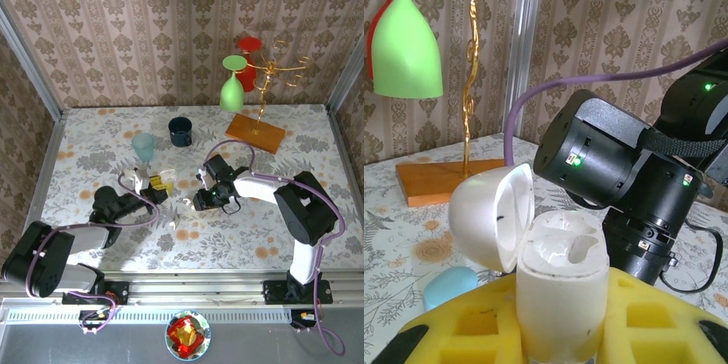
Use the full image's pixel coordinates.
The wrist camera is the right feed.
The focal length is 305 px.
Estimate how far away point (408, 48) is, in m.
0.35
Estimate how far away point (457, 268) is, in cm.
32.3
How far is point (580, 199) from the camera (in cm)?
23.5
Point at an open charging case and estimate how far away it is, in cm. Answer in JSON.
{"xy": [562, 281], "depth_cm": 5.8}
